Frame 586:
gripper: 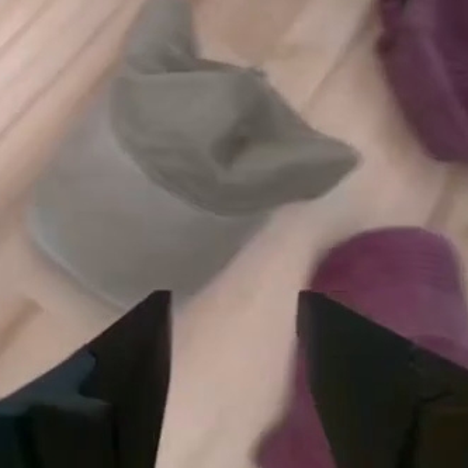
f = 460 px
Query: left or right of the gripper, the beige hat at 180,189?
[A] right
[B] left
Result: B
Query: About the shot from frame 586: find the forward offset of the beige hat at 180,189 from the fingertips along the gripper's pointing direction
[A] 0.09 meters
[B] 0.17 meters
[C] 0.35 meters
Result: B
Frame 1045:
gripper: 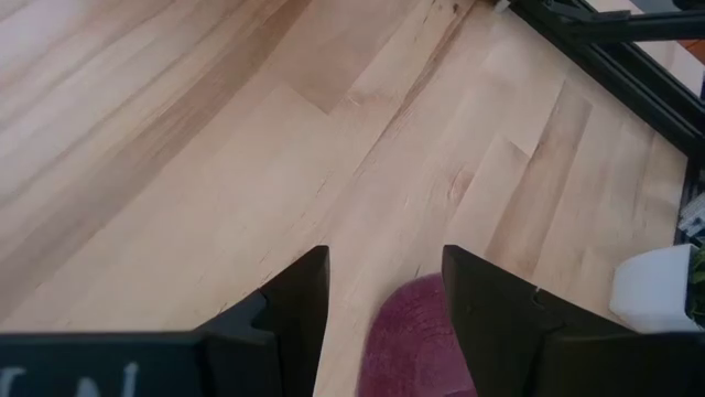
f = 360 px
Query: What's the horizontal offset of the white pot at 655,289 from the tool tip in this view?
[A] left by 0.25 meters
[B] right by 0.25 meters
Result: B
